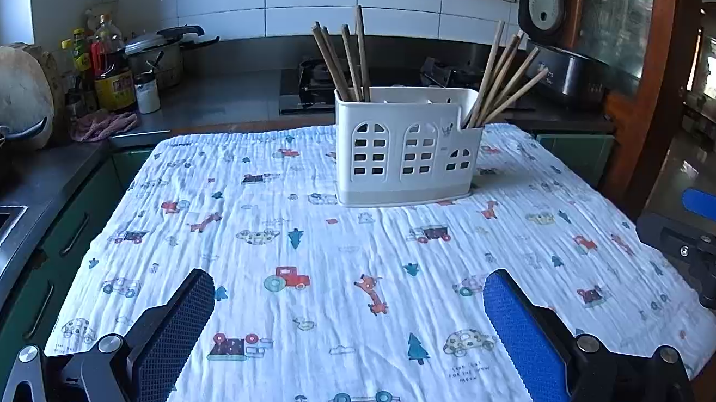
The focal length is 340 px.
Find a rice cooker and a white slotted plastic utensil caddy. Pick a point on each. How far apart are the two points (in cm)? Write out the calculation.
Rice cooker: at (574, 80), depth ≈ 90.3 cm
White slotted plastic utensil caddy: at (404, 149), depth ≈ 40.7 cm
Difference in the image plane ≈ 73.8 cm
Depth difference = 90.3 - 40.7 = 49.6 cm
Distance = sqrt(difference in the image plane^2 + depth difference^2) = sqrt(73.8^2 + 49.6^2) = 88.9 cm
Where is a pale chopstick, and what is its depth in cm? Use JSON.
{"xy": [356, 78], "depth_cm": 35.1}
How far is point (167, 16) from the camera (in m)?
0.993
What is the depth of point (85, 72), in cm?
71.9
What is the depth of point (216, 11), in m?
1.030
